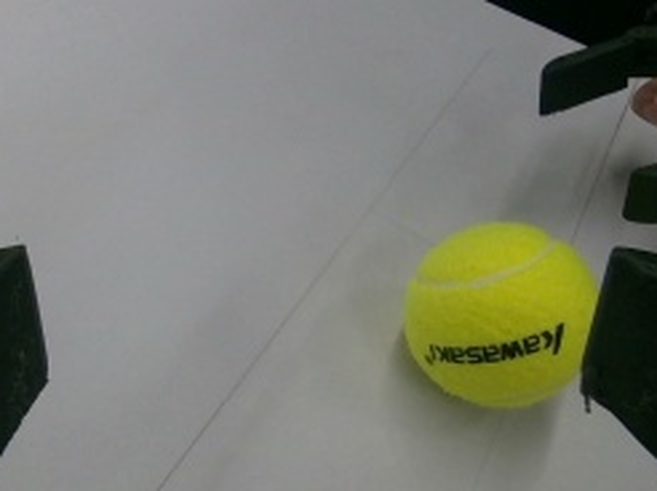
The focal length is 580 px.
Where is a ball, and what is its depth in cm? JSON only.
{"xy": [503, 316], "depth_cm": 18.2}
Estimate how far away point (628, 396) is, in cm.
8.2
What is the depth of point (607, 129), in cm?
35.7
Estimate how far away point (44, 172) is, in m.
0.253
